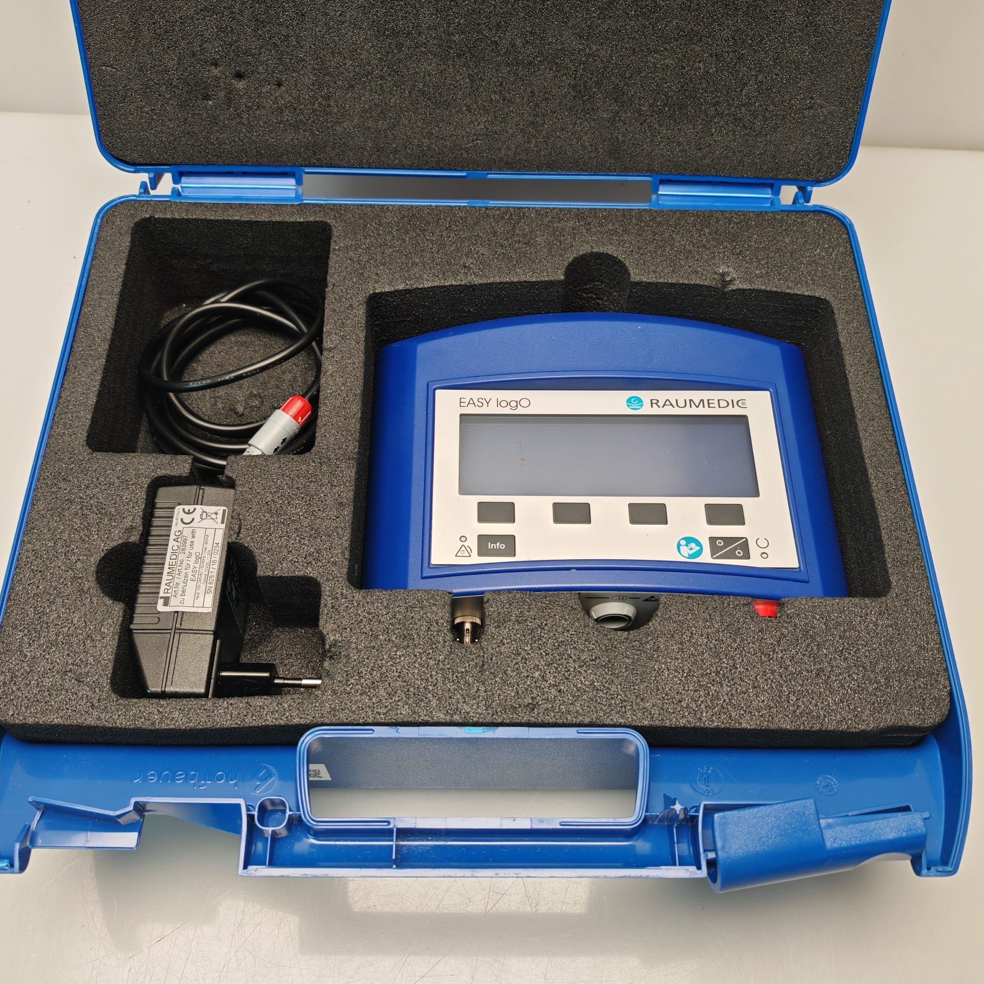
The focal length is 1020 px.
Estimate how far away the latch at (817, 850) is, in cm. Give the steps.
Endpoints: (714, 849), (927, 816)
True size ≈ 7.8 cm
Size in pixels = √((927 - 714)² + (849 - 816)²) = 216 px
Distance from the camera = focal length × true size / size in pixels = 1020 × 7.8 / 216 = 36.8 cm
